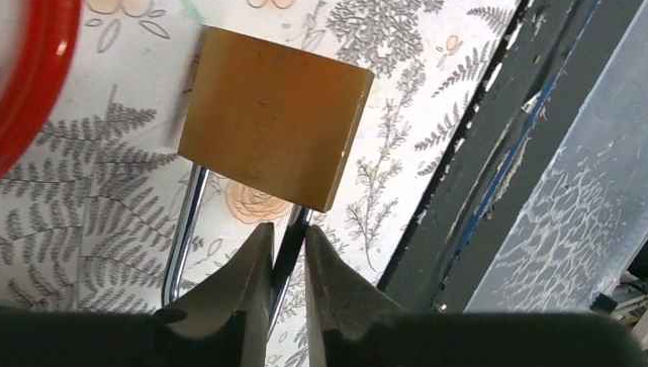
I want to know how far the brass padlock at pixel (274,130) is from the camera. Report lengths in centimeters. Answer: 13 centimeters
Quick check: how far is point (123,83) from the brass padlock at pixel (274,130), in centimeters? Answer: 5 centimeters
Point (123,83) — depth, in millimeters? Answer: 136 millimeters
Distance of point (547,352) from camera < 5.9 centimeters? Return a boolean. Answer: true
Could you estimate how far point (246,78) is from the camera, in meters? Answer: 0.13 meters
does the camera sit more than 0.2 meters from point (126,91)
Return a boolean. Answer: false
